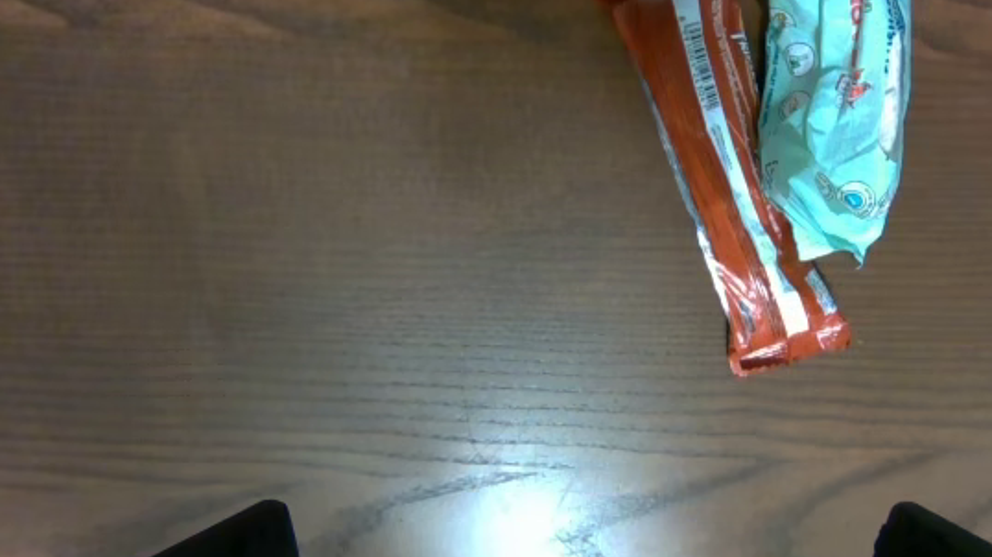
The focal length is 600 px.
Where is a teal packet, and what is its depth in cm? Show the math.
Location: (839, 30)
Endpoints: (761, 119), (902, 128)
Span in pixels = √((902 − 761)² + (128 − 119)²) = 141 px
Actual span ≈ 5.1 cm
Depth = focal length × actual span / span in pixels = 600 × 5.1 / 141 = 21.7 cm
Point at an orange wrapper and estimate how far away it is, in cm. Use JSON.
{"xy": [679, 26], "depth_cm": 21.3}
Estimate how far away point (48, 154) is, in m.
0.220
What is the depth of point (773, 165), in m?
0.214
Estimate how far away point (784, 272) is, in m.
0.238
